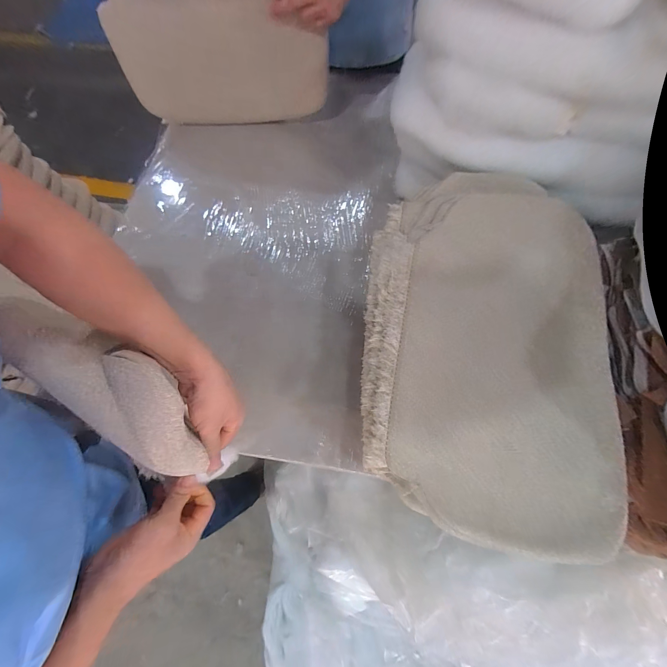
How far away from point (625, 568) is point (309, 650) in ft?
1.923

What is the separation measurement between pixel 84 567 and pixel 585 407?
0.604 meters

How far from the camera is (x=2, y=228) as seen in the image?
25.0 centimetres

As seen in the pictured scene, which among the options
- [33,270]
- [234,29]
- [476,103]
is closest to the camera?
[33,270]

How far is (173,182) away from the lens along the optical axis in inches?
28.09

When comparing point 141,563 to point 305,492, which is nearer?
point 141,563

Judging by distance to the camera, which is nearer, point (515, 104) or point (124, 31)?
point (515, 104)

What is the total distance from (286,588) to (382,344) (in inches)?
25.22

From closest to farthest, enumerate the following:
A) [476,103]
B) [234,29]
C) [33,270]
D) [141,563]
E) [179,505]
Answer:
[33,270]
[141,563]
[179,505]
[476,103]
[234,29]

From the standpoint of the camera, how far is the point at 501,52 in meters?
0.339

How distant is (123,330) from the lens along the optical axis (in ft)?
1.031

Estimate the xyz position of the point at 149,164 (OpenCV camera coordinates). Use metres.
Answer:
(-0.455, -0.418, 0.710)

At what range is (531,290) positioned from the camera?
15.90 inches

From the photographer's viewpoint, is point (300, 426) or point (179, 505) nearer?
point (179, 505)

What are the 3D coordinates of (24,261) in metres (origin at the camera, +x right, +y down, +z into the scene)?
(-0.291, -0.068, 0.270)

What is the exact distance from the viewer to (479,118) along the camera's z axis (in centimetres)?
40.9

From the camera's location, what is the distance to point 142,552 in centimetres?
31.7

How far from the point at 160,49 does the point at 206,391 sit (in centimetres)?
76.9

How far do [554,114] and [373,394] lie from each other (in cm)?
44.4

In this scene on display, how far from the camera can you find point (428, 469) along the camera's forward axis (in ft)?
1.101

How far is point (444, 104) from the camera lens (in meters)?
0.408

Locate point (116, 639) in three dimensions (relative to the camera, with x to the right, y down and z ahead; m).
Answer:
(-0.725, 1.022, 0.960)

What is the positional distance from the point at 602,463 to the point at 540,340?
0.154m
